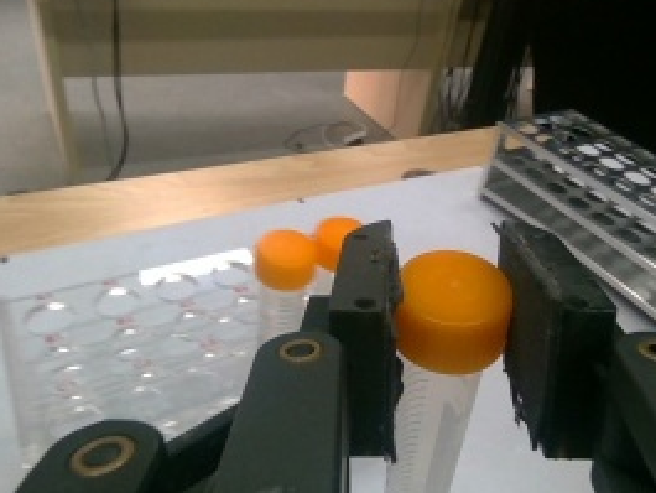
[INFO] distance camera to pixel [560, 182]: 42cm
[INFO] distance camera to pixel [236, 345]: 21cm
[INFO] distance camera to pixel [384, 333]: 8cm
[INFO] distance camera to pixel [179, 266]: 25cm
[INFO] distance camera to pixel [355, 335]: 8cm
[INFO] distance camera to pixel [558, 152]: 40cm
